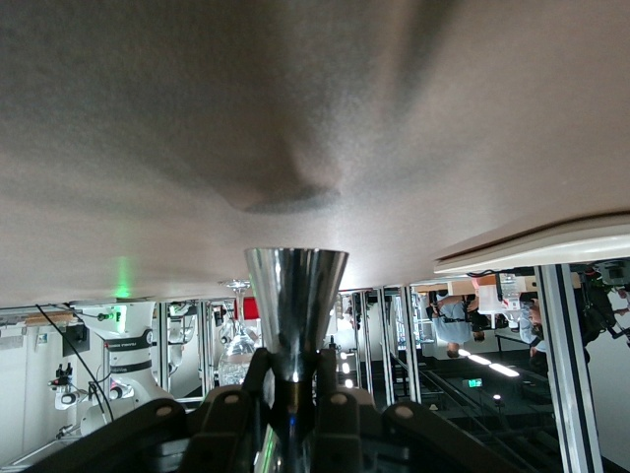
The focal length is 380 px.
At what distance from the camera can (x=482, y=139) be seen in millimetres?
95

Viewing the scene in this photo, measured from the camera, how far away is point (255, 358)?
0.15m

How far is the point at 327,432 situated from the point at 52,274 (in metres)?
0.32

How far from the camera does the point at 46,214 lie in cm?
13.2

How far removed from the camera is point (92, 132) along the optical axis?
75mm

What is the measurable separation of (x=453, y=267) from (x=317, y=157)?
1.190 ft

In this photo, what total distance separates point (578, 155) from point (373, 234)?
0.431ft

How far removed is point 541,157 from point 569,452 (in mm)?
666

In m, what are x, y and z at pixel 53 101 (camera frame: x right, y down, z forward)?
(-0.044, -0.023, 0.063)

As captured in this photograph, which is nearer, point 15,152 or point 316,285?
point 15,152

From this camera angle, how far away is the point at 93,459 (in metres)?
0.09

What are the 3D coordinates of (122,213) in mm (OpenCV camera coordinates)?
(-71, -10, 138)

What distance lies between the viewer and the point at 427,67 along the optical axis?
6.2 centimetres

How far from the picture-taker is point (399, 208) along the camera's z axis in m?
0.17

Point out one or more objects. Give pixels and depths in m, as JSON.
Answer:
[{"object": "shiny metal cone-shaped cup", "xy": [294, 307], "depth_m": 0.135}]

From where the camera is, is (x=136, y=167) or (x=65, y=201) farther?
(x=65, y=201)

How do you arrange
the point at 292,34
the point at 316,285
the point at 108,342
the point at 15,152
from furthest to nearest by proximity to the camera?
the point at 108,342 → the point at 316,285 → the point at 15,152 → the point at 292,34

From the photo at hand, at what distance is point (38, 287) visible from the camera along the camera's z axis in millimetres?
426
